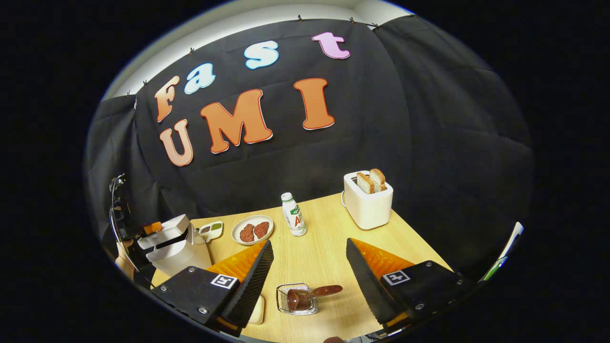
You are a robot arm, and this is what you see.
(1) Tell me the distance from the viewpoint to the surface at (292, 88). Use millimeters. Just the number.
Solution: 656
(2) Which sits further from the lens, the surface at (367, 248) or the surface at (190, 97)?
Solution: surface at (190, 97)
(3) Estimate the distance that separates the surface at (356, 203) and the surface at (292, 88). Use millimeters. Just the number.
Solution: 671
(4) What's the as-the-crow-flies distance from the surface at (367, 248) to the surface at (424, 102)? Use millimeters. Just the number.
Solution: 874
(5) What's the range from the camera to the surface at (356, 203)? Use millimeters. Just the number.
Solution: 471
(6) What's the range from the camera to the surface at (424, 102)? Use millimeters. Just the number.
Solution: 539
